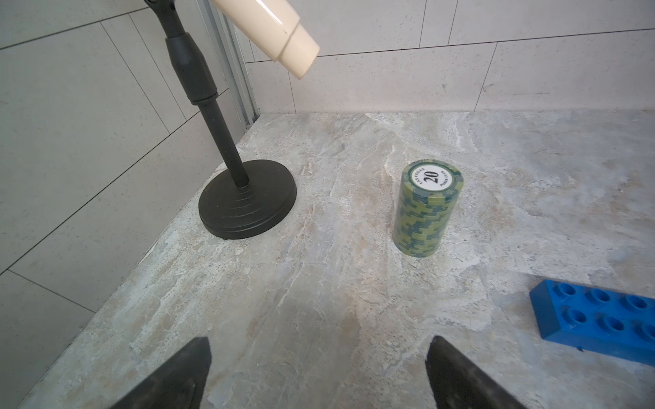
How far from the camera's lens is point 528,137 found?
27.6 centimetres

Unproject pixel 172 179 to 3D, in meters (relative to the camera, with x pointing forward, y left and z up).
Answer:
(0.332, 0.212, 0.047)

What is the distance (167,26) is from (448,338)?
0.28 m

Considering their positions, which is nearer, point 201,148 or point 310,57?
point 310,57

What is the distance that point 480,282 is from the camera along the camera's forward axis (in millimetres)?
174

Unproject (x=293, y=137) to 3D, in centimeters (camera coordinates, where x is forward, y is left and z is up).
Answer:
(35.8, 3.9, 11.2)

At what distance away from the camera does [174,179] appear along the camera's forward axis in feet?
1.10

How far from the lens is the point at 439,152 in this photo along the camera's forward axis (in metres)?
0.28

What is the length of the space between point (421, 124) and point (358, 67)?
0.442ft

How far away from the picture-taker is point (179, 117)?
1.093ft

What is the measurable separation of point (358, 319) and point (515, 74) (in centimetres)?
38.4

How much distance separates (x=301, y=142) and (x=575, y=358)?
0.33 m

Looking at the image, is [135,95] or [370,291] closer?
[370,291]

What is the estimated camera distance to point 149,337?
18.4 centimetres

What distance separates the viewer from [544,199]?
21.5 centimetres

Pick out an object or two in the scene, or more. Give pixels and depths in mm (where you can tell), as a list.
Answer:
- blue brick [599, 321]
- black round-based stand [247, 200]: 251 mm

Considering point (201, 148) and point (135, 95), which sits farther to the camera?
point (201, 148)

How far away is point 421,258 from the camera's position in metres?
0.19
